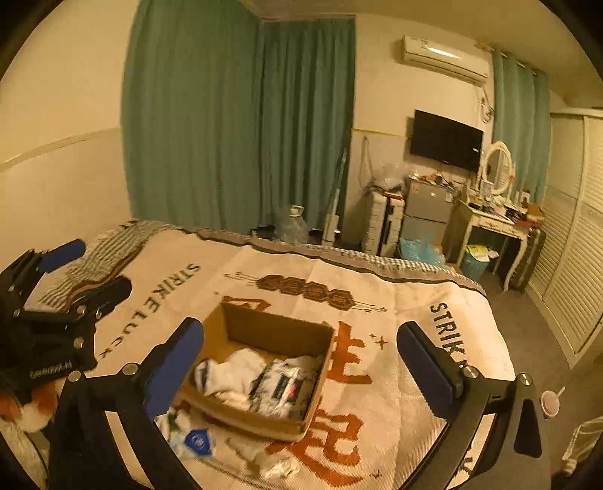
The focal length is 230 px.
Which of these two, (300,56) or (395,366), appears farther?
(300,56)

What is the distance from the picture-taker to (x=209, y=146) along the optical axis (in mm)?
1475

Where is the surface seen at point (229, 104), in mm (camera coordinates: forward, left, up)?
(1544, 576, 1206)

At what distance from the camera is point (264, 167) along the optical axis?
2.276m

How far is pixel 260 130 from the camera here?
209.6cm

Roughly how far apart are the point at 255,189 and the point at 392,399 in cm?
230.0

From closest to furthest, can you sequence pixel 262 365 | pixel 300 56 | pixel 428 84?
pixel 262 365
pixel 428 84
pixel 300 56

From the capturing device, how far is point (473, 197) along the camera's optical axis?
1.625 metres

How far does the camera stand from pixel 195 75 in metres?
1.077

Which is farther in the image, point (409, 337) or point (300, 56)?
point (300, 56)

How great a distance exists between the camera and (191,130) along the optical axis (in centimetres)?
124.5

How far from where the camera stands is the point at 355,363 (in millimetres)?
422

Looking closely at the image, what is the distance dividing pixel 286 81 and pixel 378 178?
52.74 inches

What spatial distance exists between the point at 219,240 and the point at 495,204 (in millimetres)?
2220

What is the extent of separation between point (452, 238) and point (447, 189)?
0.523 meters

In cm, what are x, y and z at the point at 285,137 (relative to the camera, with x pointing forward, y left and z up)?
(213.4, 15.7, 116.1)

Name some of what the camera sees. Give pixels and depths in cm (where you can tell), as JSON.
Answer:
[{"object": "blue-labelled packet", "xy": [195, 439], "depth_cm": 25.0}, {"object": "cream blanket", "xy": [377, 301], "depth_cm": 57.8}, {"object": "orange plush", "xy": [21, 410]}, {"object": "open cardboard box", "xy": [277, 331], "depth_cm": 41.3}, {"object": "patterned tissue pack", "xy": [288, 384], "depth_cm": 32.5}]

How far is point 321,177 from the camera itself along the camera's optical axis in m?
2.255
